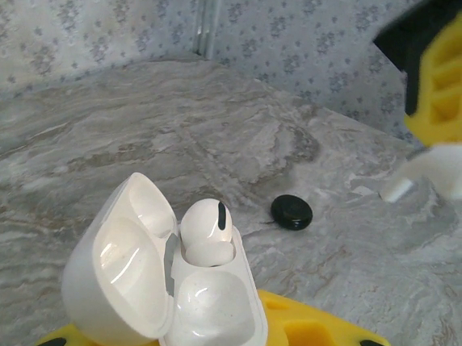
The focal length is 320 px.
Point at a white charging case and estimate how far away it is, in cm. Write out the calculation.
Pixel: (132, 293)
Opposite edges: (83, 237), (265, 343)
Span in pixels = sqrt((265 - 83)^2 + (343 - 237)^2) = 211 px
Physical span ≈ 4.0 cm
Depth = focal length * physical span / span in pixels = 320 * 4.0 / 211 = 6.1 cm
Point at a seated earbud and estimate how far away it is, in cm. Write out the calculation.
Pixel: (206, 223)
Opposite edges: (180, 227), (230, 218)
Span in pixels = sqrt((230 - 180)^2 + (227 - 218)^2) = 51 px
Physical span ≈ 1.4 cm
Depth = focal length * physical span / span in pixels = 320 * 1.4 / 51 = 8.8 cm
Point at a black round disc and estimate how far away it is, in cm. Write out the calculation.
Pixel: (292, 212)
Opposite edges: (272, 206), (311, 219)
Span in pixels = sqrt((311 - 272)^2 + (219 - 206)^2) = 41 px
Physical span ≈ 4.6 cm
Depth = focal length * physical span / span in pixels = 320 * 4.6 / 41 = 35.9 cm
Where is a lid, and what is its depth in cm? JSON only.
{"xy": [116, 283], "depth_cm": 5.7}
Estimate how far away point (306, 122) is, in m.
0.583
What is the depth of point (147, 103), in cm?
53.6
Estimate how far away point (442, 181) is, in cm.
8.3
